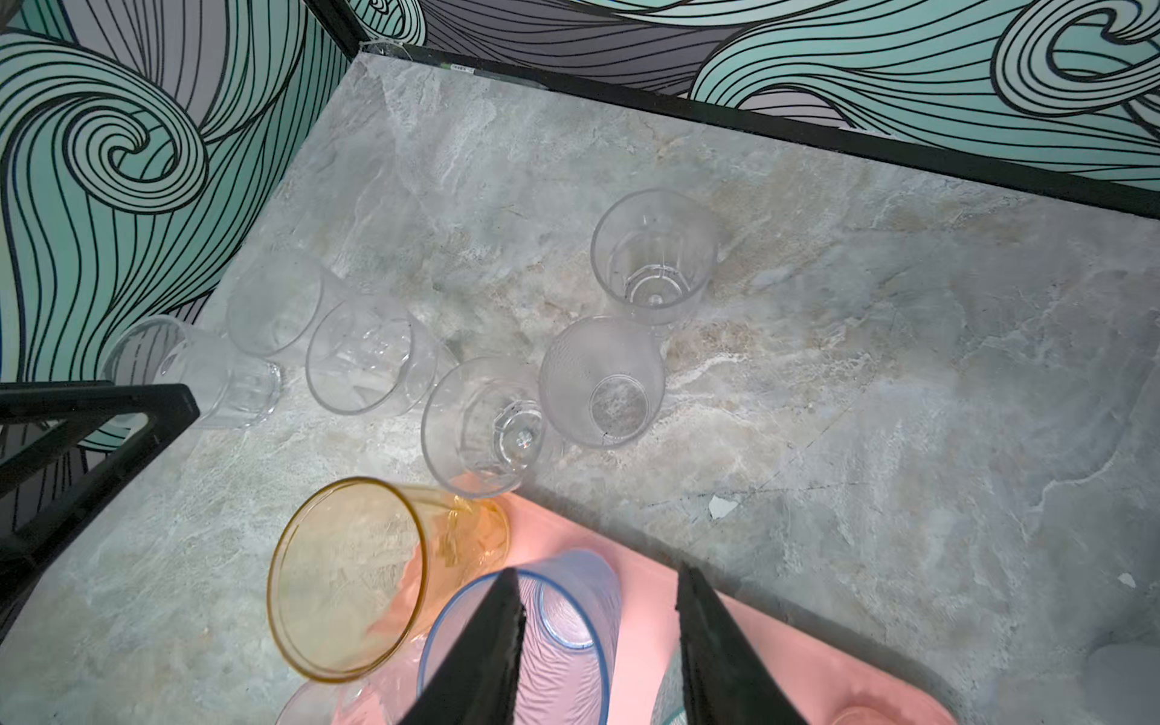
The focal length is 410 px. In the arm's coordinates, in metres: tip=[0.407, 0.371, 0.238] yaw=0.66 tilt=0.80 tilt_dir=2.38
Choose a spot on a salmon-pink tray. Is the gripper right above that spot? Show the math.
Salmon-pink tray: at (828, 683)
Going straight down, the gripper lands at: (636, 532)
Error right in the image: about 0.122 m
Error up in the image: about -0.084 m
Image right, in the arm's axes = (cos(yaw), sin(yaw)) = (cos(0.66), sin(0.66)) = (0.790, 0.613)
Image up, in the arm's axes = (-sin(yaw), cos(yaw)) = (-0.613, 0.790)
Move = error right * image right + error up * image up = 0.122 * (0.790, 0.613) + (-0.084) * (-0.613, 0.790) = (0.148, 0.008) m
Goal = tip + move = (0.407, 0.371) + (0.148, 0.008) = (0.555, 0.379) m
Length of the move = sqrt(0.148^2 + 0.008^2) = 0.148 m
Lined up (within 0.02 m)? 0.148 >= 0.02, so no
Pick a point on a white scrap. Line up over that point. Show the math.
White scrap: at (719, 507)
Going straight down, the gripper lands at: (636, 532)
Error right in the image: about 0.063 m
Error up in the image: about 0.017 m
Image right, in the arm's axes = (cos(yaw), sin(yaw)) = (cos(0.66), sin(0.66)) = (0.790, 0.613)
Image up, in the arm's axes = (-sin(yaw), cos(yaw)) = (-0.613, 0.790)
Move = error right * image right + error up * image up = 0.063 * (0.790, 0.613) + 0.017 * (-0.613, 0.790) = (0.039, 0.052) m
Goal = tip + move = (0.407, 0.371) + (0.039, 0.052) = (0.446, 0.423) m
Length of the move = sqrt(0.039^2 + 0.052^2) = 0.065 m
Lined up already (within 0.02 m)? 0.065 >= 0.02, so no
